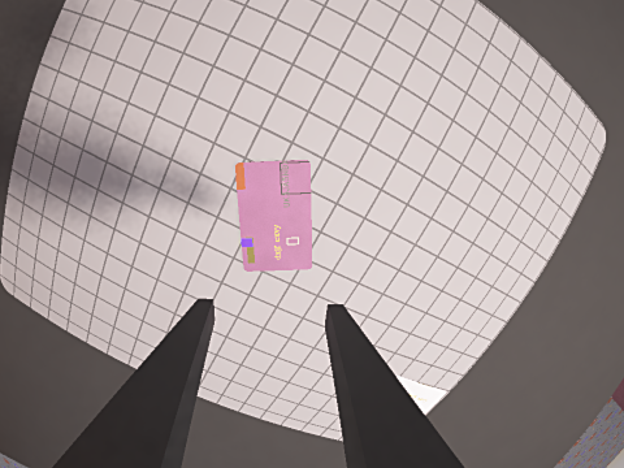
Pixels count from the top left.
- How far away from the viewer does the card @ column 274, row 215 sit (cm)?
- 25.1cm.
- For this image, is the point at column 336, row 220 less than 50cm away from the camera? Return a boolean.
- True
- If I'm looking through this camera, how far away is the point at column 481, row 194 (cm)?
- 25.9cm.
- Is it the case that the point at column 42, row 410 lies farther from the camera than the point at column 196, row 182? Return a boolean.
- True
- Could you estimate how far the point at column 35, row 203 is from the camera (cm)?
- 23.1cm.
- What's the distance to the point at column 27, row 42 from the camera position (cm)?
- 18.2cm.
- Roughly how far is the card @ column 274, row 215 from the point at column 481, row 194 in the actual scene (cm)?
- 17.0cm.
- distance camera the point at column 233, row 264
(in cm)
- 26.4cm.
